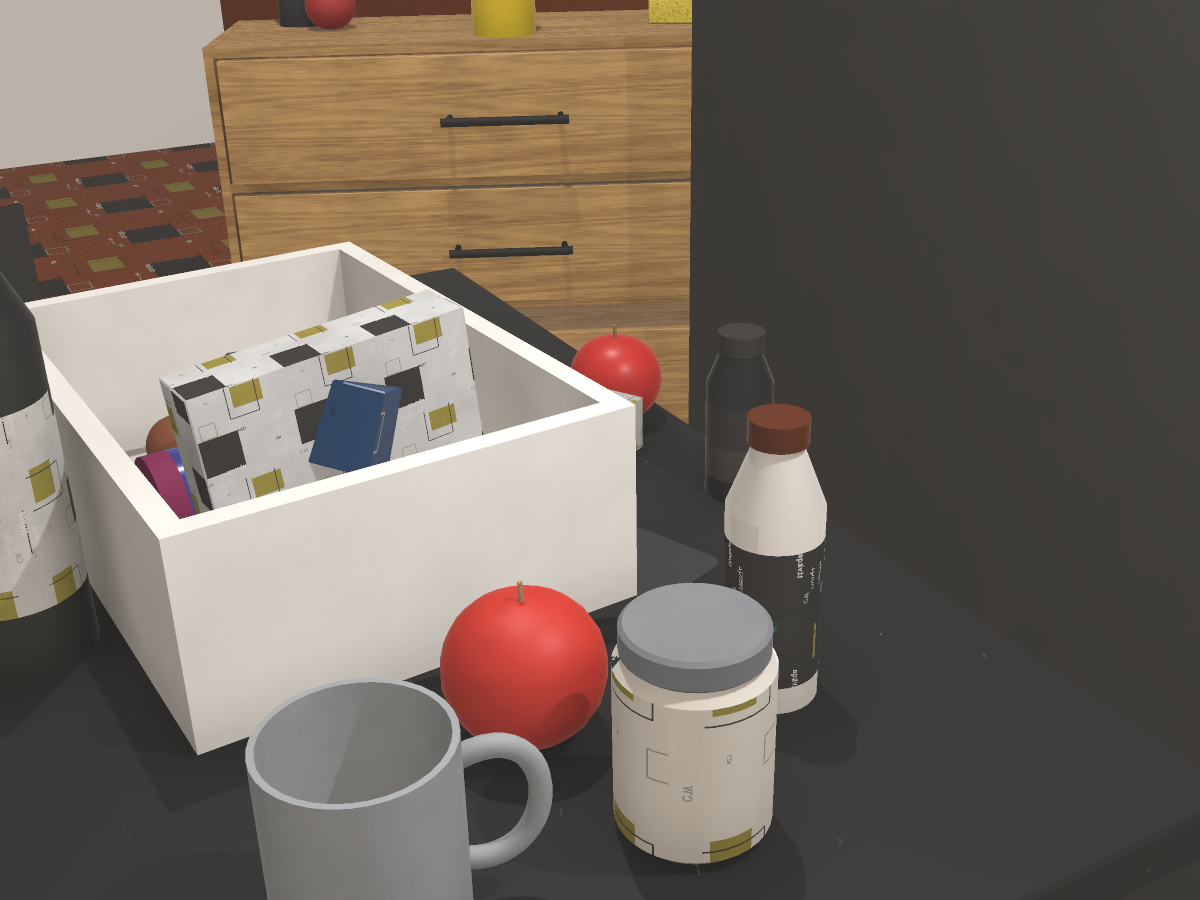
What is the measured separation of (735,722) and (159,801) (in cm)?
27.7

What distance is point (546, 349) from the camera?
115.6cm

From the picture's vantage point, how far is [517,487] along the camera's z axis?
72.1 cm

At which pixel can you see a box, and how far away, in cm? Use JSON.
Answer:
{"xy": [286, 387], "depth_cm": 72.1}

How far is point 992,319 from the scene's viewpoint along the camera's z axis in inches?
43.81

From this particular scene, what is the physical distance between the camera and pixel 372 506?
0.675 m

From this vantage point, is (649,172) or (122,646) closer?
(122,646)

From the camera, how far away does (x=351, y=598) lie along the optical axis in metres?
0.687

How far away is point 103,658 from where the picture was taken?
29.47 inches

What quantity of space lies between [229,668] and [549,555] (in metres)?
0.181

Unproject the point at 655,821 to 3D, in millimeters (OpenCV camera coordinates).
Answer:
(24, 158, 583)

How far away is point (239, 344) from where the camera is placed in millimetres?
1000

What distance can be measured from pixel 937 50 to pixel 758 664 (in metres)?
0.707

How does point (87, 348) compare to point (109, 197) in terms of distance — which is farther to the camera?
point (109, 197)

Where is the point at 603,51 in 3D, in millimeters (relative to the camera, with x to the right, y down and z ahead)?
(4, -491, 1694)

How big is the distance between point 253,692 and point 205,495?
0.374 feet

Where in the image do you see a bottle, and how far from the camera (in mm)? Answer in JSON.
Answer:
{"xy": [732, 401], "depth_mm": 867}

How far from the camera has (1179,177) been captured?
3.031ft

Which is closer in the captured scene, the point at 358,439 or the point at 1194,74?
the point at 358,439
